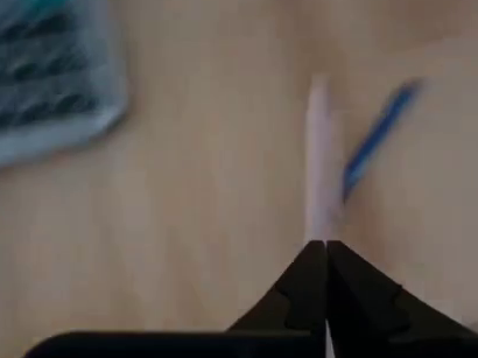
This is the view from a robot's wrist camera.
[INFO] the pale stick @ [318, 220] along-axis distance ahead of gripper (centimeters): 9
